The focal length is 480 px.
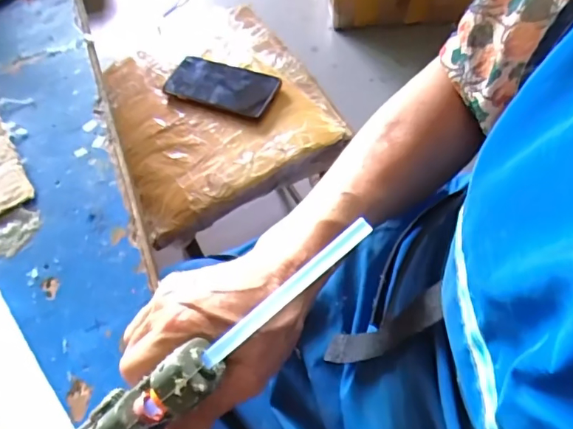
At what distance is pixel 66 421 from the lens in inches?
10.99

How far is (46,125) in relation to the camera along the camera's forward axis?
415mm

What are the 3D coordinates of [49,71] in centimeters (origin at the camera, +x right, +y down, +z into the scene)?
(-22.8, -13.9, 45.4)

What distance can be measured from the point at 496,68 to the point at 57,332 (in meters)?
0.316

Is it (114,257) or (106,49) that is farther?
(106,49)

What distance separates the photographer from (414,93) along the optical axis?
329 millimetres

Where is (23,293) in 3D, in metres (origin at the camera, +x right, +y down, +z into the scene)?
(-0.186, 0.056, 0.332)

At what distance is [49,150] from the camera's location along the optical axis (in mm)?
399

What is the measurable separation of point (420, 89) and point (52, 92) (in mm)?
329

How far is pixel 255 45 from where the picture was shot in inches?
29.95

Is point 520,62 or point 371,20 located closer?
point 520,62

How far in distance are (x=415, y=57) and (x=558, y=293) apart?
4.699 feet

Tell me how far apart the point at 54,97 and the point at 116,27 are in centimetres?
149.2

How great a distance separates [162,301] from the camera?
10.04 inches

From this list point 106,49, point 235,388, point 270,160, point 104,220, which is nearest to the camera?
point 235,388

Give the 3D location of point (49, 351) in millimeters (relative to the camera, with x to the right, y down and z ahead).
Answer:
(-157, 91, 311)

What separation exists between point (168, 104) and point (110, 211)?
15.15 inches

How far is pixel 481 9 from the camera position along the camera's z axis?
289mm

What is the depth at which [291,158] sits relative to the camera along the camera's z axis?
0.635 meters

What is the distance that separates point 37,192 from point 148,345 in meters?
0.207

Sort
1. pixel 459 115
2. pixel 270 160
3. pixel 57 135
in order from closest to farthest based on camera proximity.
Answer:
pixel 459 115 → pixel 57 135 → pixel 270 160

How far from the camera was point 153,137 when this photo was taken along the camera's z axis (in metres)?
0.695

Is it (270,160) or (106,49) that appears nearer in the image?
(270,160)
